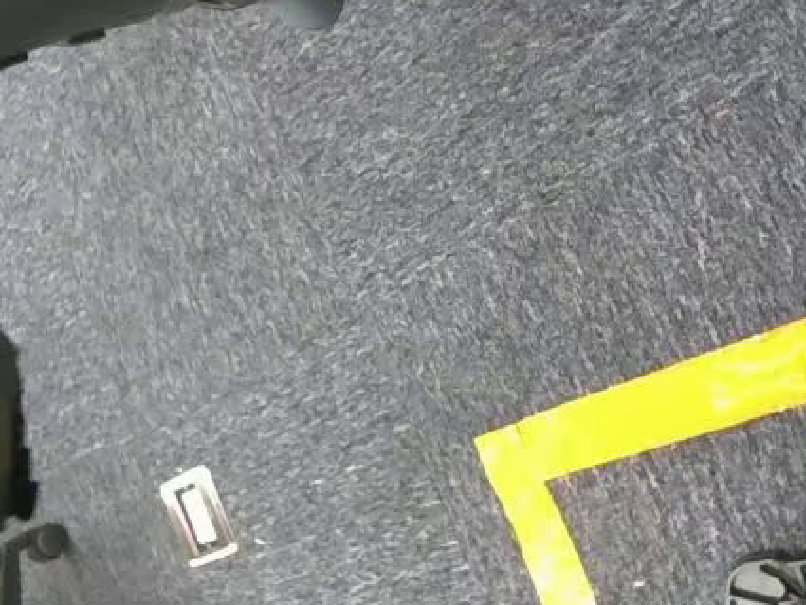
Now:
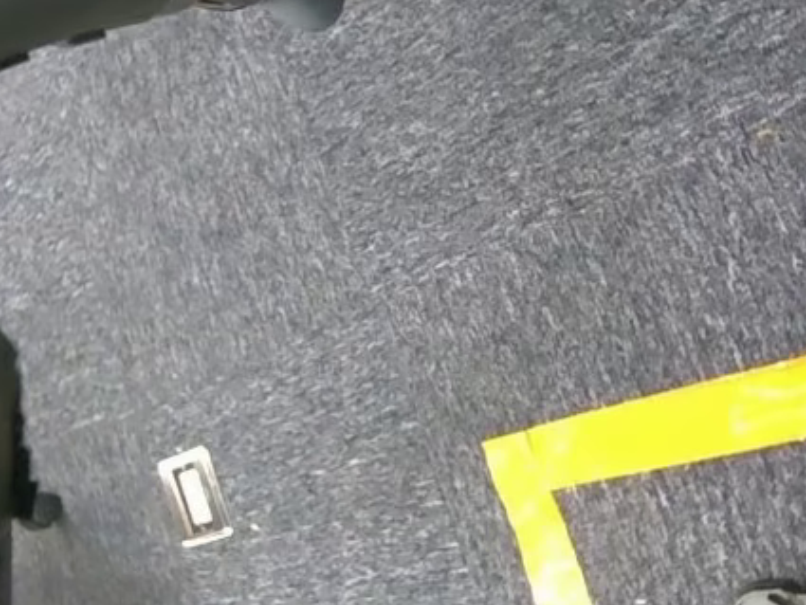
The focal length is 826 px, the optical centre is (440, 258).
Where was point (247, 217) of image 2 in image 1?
[231, 234]
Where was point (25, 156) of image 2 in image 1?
[11, 191]
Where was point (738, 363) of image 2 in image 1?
[714, 340]
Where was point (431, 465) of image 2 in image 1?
[426, 466]
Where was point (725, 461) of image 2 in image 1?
[709, 438]
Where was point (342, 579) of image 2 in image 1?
[347, 586]
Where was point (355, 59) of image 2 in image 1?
[325, 72]
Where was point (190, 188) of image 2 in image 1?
[174, 211]
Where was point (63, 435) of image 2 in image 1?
[65, 465]
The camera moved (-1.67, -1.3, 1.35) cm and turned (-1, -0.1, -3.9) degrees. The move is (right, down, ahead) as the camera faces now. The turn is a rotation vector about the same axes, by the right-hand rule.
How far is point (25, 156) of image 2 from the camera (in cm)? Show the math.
Same point in image 1: (11, 191)
Lens distortion: small
Corrected for the turn = (11, 191) rotated by (1, 0.1, 3.9) degrees = (18, 148)
Shift in y = 148 - 156 = -8 px, too small to triangulate
Depth ~ 113.2 cm
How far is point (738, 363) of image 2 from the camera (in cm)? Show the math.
Same point in image 1: (714, 340)
Lens distortion: small
Corrected for the turn = (714, 340) rotated by (1, 0.1, 3.9) degrees = (709, 344)
Shift in x = 709 - 738 = -29 px
Pixels from centre = 709 - 440 = 269 px
Depth = (focal length * move right - pixels from centre * move ahead) / shift = (826 * (-1.67) - 269 * 1.35) / (-29) = (-1379.42 - 363.15) / (-29) = -1742.57 / (-29) = 60.1 cm
